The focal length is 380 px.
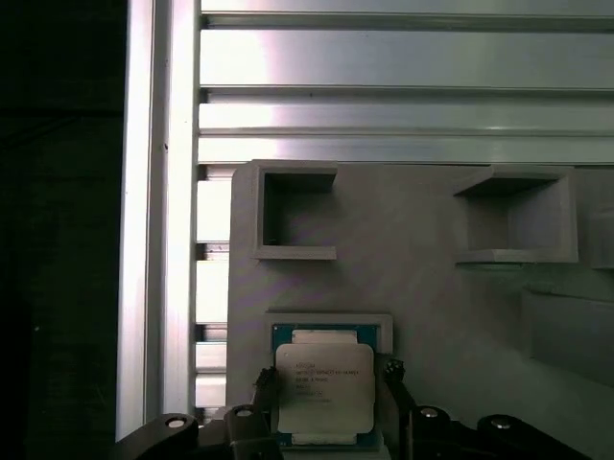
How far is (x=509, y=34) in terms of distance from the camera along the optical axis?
19.8cm

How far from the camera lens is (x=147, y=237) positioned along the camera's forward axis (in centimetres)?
18.8

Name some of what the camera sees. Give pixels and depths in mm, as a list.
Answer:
- cpu (325, 388): 162 mm
- grey block (432, 288): 183 mm

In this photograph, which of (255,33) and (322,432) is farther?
(255,33)

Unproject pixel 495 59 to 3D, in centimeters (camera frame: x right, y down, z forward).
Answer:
(9.9, -9.2, 19.7)

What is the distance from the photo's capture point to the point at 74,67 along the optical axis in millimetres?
1035

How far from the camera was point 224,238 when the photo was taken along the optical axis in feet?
0.623

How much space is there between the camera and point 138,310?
185 millimetres

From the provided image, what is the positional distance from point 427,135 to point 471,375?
0.120 m

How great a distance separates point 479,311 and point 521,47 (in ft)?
0.460

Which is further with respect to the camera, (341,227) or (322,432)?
(341,227)

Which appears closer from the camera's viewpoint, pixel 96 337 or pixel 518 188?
pixel 518 188

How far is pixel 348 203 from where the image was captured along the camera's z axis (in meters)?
0.186

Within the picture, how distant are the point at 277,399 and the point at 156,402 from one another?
0.220 feet

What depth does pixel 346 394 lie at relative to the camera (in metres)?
0.162

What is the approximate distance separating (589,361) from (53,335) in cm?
118.0

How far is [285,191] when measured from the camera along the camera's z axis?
18.0cm

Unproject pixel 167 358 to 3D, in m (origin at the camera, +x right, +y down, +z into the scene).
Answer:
(-0.068, 0.061, 0.185)
